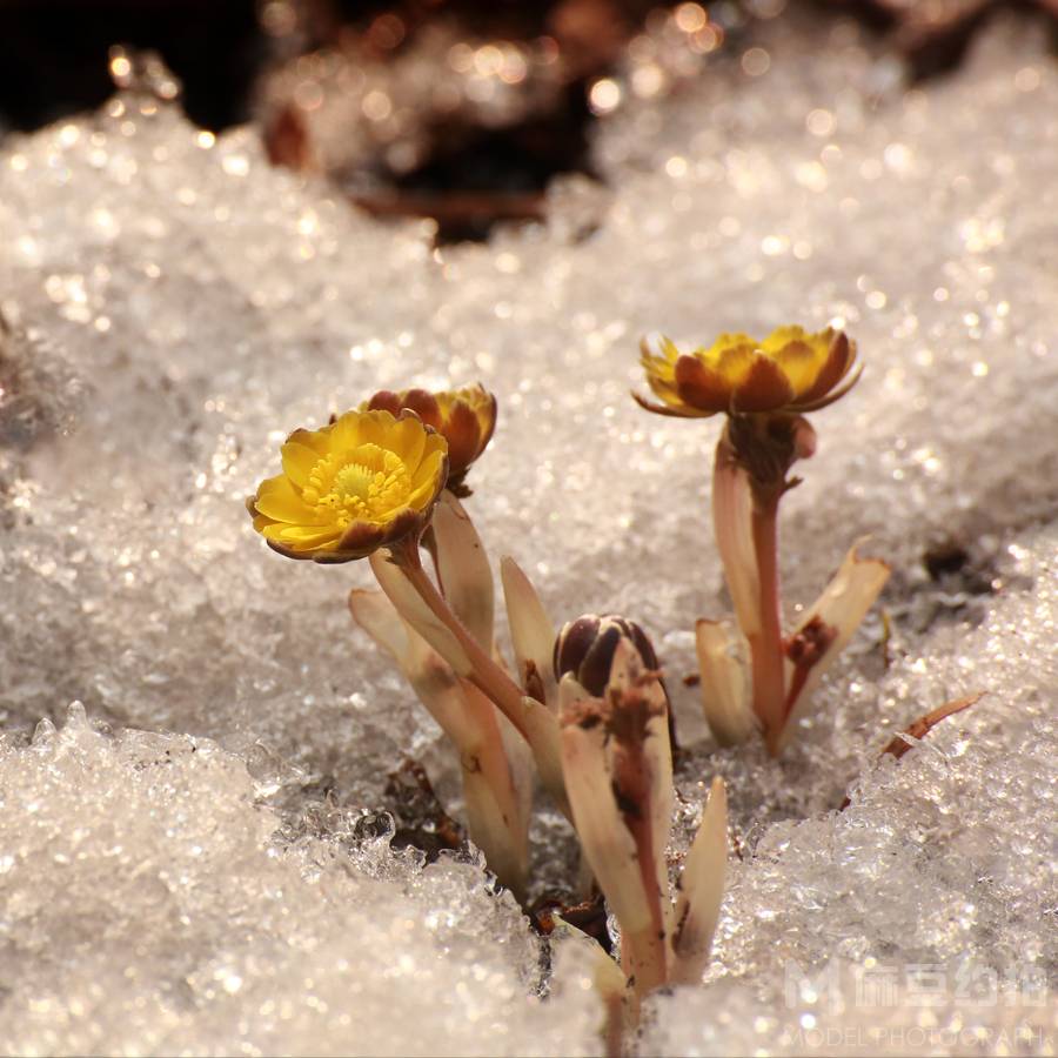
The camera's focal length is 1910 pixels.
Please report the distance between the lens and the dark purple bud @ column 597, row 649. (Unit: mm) about 257 mm
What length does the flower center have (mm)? about 15 mm
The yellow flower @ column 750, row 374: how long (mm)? about 32 mm
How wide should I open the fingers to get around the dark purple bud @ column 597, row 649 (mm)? about 13 mm
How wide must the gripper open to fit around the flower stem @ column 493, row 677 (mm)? about 4 mm
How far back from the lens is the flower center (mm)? about 260 mm
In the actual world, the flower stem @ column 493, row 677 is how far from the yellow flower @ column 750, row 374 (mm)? about 56 mm
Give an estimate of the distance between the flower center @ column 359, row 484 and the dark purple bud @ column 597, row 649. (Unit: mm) about 39 mm
